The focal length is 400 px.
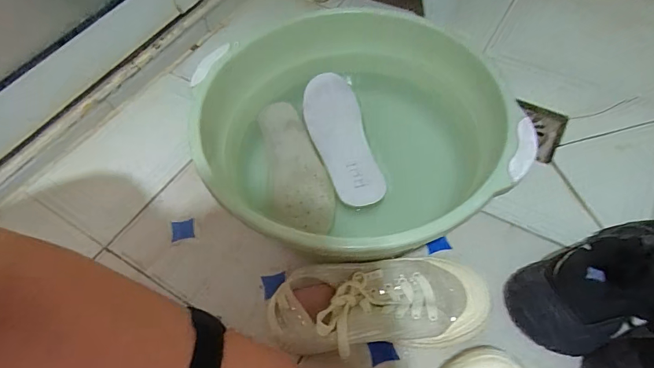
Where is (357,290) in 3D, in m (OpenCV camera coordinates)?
(0.034, 0.115, 0.436)

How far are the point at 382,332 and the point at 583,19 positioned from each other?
757 millimetres

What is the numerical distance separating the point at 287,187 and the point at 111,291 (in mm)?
278

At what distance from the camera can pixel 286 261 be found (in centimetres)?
51.1

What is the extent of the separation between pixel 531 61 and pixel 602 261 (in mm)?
452

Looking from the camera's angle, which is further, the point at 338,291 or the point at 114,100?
the point at 114,100

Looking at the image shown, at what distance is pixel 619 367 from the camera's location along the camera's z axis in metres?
0.384

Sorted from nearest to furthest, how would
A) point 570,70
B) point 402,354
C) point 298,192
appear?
1. point 402,354
2. point 298,192
3. point 570,70

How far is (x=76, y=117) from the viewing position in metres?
0.640

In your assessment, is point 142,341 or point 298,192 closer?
point 142,341

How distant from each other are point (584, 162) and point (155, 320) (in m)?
0.603

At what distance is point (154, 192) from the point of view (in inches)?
23.20

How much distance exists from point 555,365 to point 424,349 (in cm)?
14.0

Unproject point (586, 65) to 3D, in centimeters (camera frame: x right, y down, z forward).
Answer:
(48.8, -22.4, 75.7)

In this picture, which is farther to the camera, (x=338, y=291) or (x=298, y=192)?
(x=298, y=192)

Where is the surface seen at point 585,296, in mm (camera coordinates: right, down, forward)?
(256, 112, 399)

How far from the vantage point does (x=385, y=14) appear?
551 mm

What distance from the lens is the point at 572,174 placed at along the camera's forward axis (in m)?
0.583

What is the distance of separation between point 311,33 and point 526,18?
464mm

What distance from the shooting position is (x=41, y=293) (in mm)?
202

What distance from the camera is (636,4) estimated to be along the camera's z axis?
33.18 inches

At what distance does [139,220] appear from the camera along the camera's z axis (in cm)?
55.9

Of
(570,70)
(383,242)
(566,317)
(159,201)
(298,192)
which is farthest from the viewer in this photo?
(570,70)
